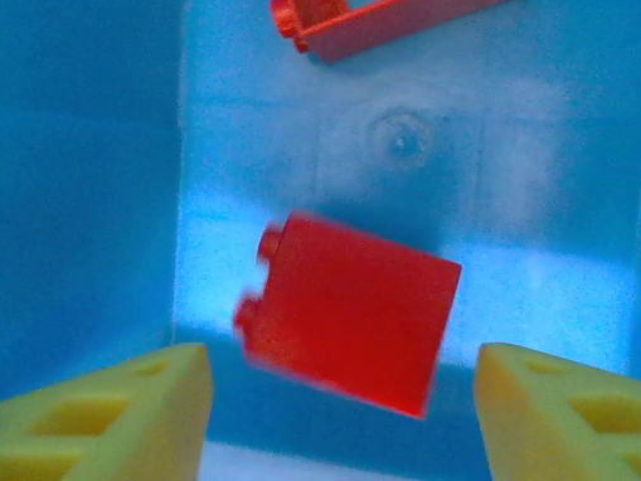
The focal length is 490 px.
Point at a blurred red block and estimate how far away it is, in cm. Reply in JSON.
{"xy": [351, 311], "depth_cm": 10.7}
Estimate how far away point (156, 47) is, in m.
0.129
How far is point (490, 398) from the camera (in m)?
0.085
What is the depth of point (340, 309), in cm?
10.7
